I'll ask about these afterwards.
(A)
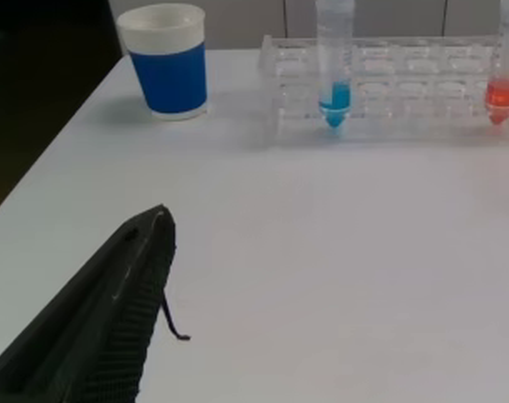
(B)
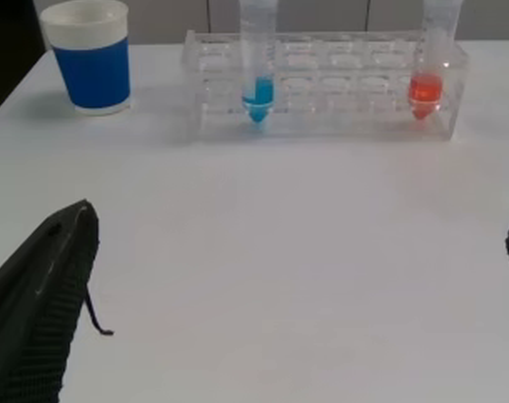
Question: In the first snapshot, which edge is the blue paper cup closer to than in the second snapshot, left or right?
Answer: right

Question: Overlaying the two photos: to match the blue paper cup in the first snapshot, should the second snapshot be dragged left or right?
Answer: right

